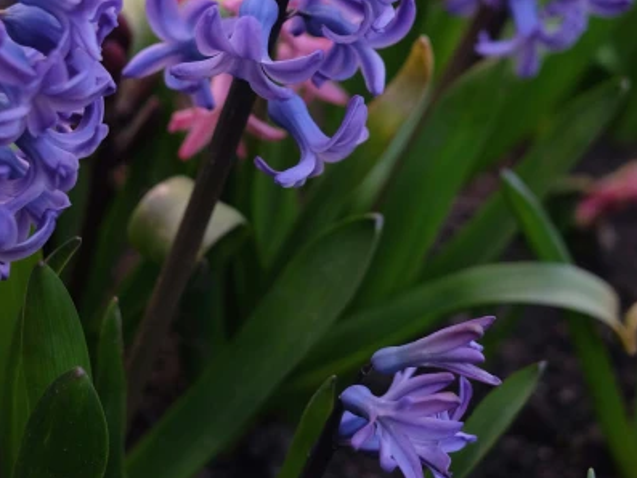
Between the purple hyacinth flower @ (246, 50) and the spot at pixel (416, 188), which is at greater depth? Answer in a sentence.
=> It's the spot at pixel (416, 188).
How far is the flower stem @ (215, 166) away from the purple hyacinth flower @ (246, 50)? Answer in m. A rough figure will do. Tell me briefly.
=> Just about 0.06 m.
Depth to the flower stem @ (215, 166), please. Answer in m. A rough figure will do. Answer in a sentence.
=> I'd estimate 0.51 m.
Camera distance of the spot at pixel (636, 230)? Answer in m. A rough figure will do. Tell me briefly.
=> Close to 0.88 m.
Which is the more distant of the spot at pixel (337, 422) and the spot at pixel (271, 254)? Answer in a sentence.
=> The spot at pixel (271, 254) is the farther one.
